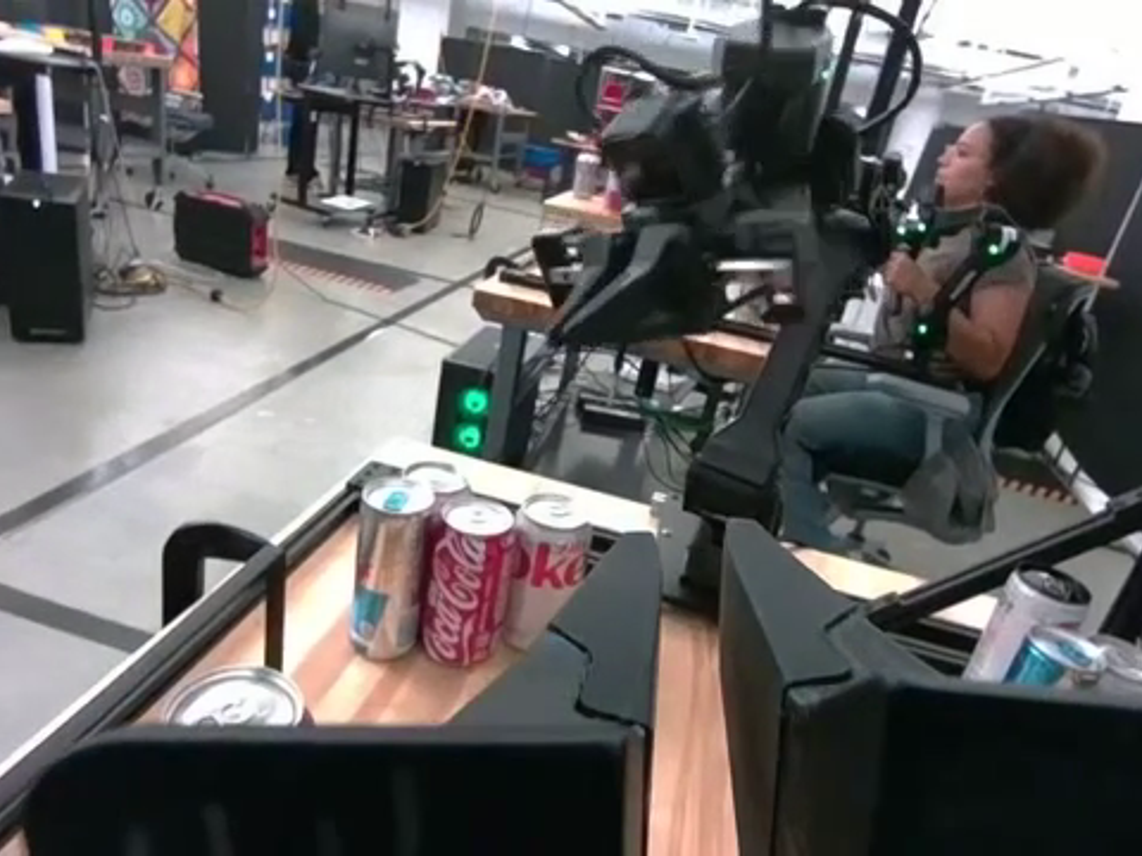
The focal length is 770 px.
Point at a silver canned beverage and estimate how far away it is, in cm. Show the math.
Pixel: (246, 693)
Endpoints: (175, 694), (303, 697)
Apparent size = sqrt((303 - 175)**2 + (697 - 694)**2) = 128 px
Physical size ~ 5.3 cm
Distance = focal length * physical size / apparent size = 770 * 5.3 / 128 = 31.9 cm
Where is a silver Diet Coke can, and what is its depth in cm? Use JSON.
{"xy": [553, 524], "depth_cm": 60.3}
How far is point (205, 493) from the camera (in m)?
2.382
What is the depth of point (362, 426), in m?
3.006
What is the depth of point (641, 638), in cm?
7.3
